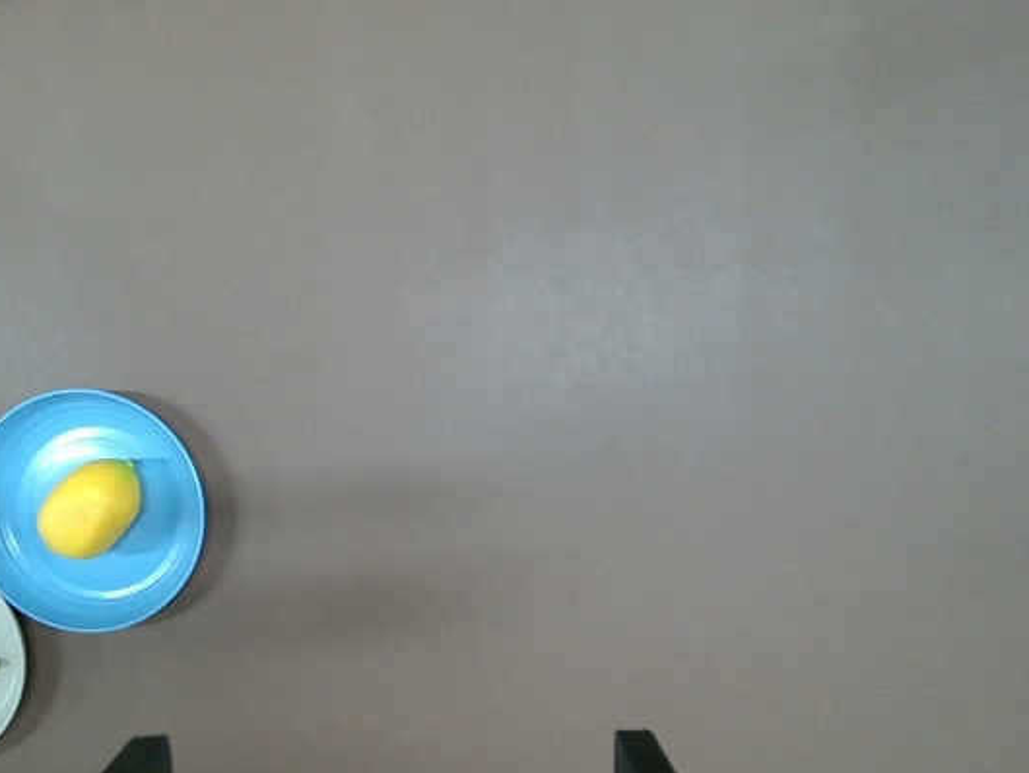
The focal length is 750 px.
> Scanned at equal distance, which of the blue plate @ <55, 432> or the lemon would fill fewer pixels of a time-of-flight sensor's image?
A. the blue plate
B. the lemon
B
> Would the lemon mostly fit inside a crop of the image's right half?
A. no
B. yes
A
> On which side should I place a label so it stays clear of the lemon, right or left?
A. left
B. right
B
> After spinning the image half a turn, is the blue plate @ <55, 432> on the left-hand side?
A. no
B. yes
A
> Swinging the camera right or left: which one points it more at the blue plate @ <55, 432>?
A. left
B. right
A
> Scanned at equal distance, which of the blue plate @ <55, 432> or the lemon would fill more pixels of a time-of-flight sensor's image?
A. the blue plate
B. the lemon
A
